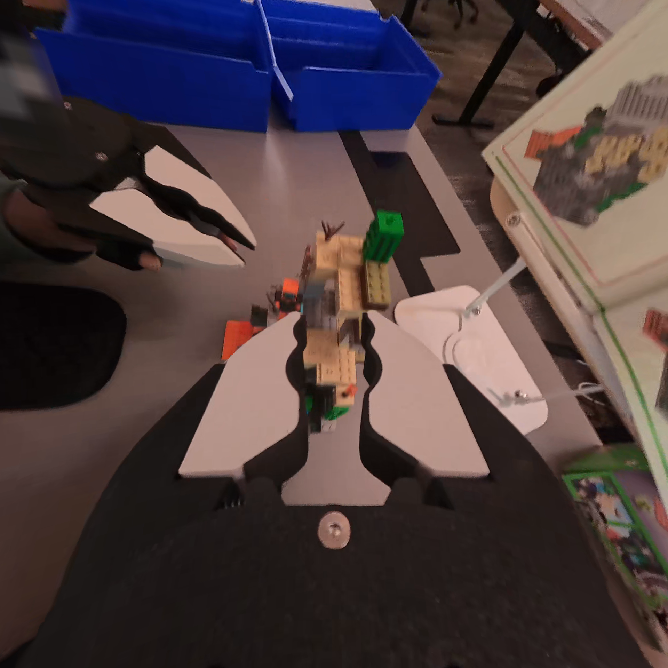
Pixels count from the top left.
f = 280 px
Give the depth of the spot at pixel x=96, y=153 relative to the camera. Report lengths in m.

0.18 m from the camera.

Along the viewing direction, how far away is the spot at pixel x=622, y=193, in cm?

Somewhere near 22 cm.

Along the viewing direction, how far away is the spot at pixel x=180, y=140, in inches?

Roughly 17 in.

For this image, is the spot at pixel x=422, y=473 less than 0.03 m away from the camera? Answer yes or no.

no

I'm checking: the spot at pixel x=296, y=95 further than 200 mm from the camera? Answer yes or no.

yes

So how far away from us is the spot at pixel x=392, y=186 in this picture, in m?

It's about 0.52 m away.

